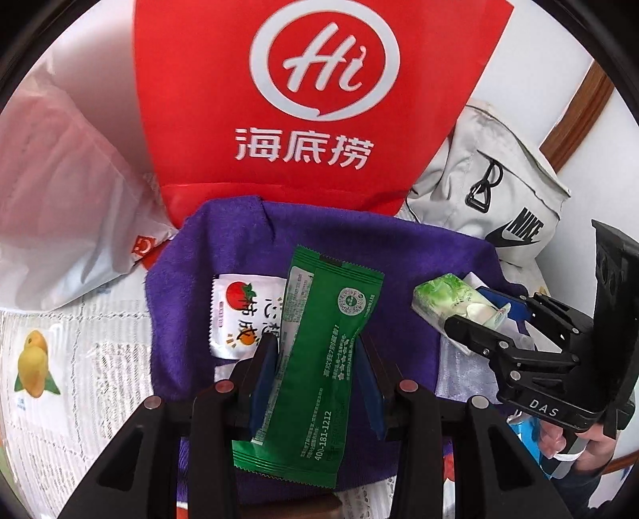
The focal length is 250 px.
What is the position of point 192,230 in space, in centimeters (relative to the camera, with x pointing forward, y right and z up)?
(15.9, -8.8, 3.4)

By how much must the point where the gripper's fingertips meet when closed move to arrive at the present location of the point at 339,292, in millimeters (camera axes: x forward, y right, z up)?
(4, 13, 26)

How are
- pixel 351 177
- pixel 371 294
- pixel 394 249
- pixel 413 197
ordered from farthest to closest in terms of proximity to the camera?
pixel 413 197 > pixel 394 249 > pixel 351 177 > pixel 371 294

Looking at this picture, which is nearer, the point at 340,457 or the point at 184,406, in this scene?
the point at 184,406

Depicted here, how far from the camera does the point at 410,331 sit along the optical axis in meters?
0.21

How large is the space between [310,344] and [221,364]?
0.07m

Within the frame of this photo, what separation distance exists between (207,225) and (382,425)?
0.556 feet

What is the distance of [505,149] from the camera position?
0.19 meters

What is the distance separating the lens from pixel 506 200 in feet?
0.71

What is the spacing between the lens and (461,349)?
159 mm

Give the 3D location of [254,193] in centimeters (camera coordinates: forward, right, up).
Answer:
(18.2, -4.8, 6.7)

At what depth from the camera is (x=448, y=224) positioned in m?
0.25

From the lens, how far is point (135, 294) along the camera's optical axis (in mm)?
162

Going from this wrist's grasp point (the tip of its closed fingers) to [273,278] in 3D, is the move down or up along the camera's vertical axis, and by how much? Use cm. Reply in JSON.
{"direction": "up", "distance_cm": 3.4}

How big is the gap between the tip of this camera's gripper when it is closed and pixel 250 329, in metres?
0.06

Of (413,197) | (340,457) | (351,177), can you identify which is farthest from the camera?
(413,197)

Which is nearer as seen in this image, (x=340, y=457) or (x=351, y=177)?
(x=340, y=457)

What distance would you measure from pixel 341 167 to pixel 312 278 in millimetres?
94

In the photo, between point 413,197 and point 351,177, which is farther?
point 413,197

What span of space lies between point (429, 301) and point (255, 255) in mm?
145

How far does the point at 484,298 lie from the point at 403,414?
159mm

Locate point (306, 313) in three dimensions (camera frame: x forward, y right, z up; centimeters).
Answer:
(12.5, -0.5, -1.9)

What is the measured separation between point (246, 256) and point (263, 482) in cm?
16.0

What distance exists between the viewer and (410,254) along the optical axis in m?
0.24

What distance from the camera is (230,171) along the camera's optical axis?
0.525 ft

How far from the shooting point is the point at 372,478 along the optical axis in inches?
5.16

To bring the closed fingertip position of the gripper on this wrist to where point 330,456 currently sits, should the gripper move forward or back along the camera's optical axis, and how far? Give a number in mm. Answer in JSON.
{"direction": "back", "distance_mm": 37}
